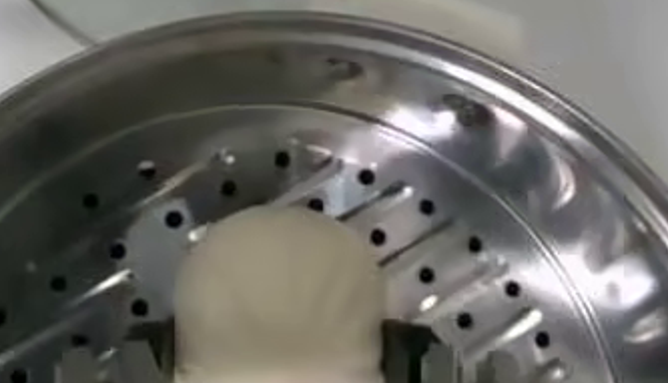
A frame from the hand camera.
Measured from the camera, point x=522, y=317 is 272 millimetres away.
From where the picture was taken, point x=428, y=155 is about 270 millimetres away.
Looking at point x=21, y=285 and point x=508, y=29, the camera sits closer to point x=21, y=285.
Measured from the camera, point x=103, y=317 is 236 millimetres away.
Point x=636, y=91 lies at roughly 493 millimetres from the camera.
